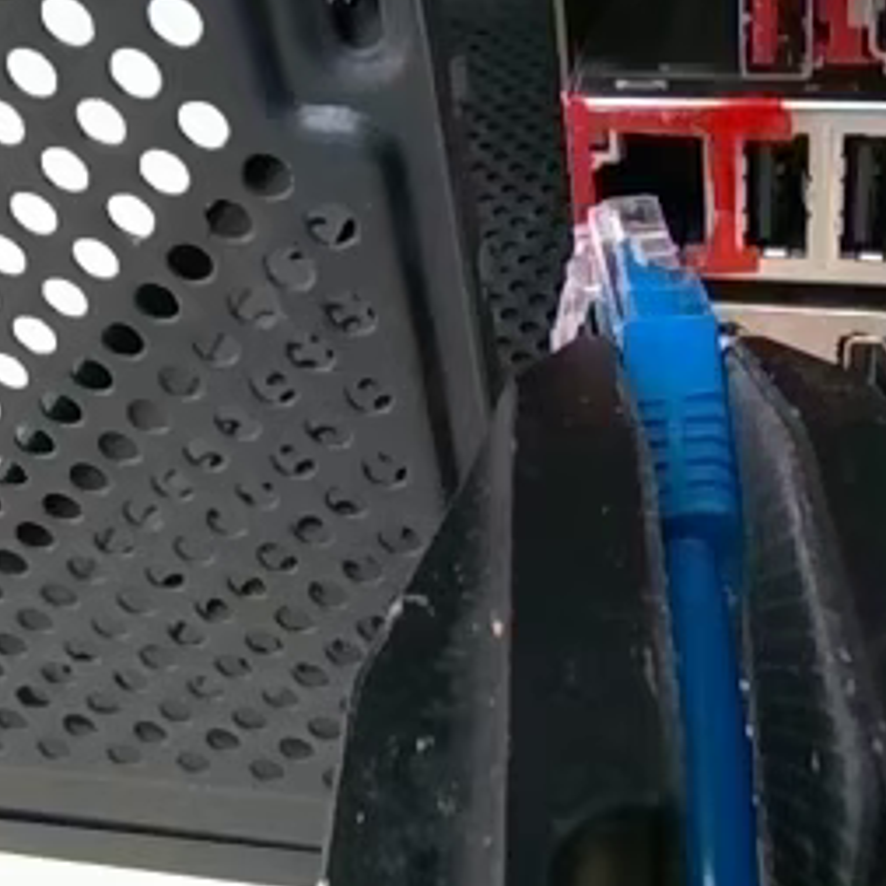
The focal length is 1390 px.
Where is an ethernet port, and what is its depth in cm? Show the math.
Location: (660, 169)
Edges: (597, 190), (705, 190)
Size in the image = 705 - 597 = 108 px
True size ≈ 1.0 cm
Depth = focal length × true size / size in the image = 1390 × 1.0 / 108 = 12.9 cm
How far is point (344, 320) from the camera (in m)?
0.140
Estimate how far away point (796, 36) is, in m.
0.121
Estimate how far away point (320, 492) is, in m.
0.153
